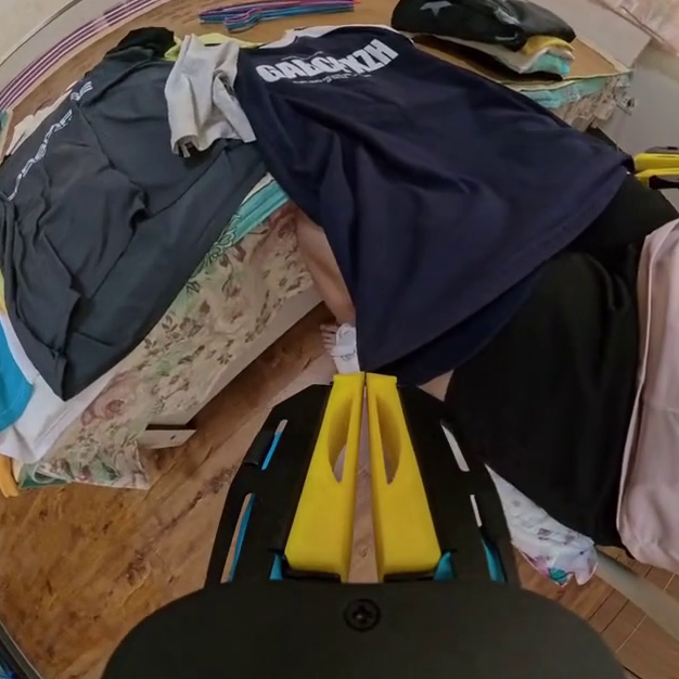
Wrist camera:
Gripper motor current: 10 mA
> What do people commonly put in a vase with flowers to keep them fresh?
Water
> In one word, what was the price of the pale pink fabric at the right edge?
Unknown
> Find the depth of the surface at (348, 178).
13.2 inches
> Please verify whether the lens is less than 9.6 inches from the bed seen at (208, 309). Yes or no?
no
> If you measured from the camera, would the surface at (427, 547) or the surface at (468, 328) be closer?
the surface at (427, 547)
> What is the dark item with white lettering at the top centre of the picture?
It is a navy blue T-shirt.
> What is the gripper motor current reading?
The gripper motor current is 10 mA.
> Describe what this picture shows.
A gripper with yellow fingers points toward clothes laid out on a surface with a floral cover, above a wooden floor.
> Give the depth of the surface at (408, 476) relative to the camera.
2.9 inches
